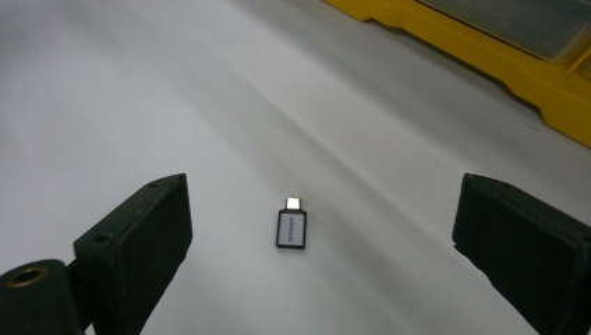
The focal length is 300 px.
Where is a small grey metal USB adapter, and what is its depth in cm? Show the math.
Pixel: (292, 215)
Edge pixels: (290, 247), (293, 198)
Size in pixels = √((293 - 290)² + (247 - 198)²) = 49 px
Actual size ≈ 2.5 cm
Distance = focal length · actual size / size in pixels = 300 · 2.5 / 49 = 15.3 cm
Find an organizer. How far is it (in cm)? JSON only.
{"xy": [522, 38], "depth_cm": 17.0}
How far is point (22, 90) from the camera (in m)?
0.214
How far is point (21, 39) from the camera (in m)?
0.241
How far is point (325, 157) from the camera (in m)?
0.174
